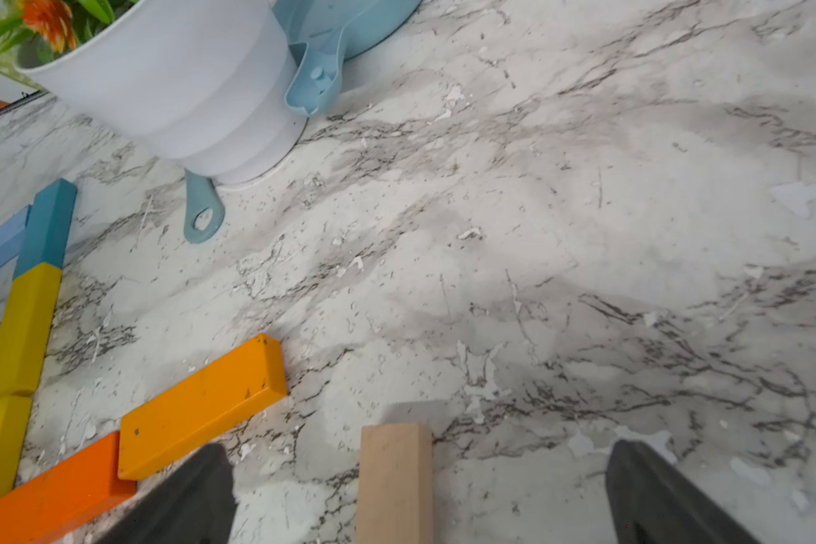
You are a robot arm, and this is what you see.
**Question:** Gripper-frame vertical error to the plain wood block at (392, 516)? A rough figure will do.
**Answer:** down by 62 mm

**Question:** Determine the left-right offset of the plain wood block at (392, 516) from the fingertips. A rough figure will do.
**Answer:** left by 7 mm

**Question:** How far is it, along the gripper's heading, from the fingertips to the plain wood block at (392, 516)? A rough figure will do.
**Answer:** 28 mm

